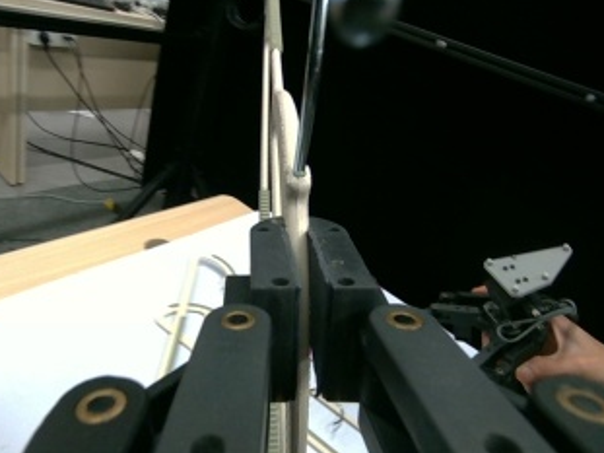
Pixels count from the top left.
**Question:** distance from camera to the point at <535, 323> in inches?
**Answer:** 16.9

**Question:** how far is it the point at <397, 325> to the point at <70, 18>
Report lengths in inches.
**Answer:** 53.1

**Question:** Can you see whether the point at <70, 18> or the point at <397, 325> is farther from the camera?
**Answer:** point at <70, 18>

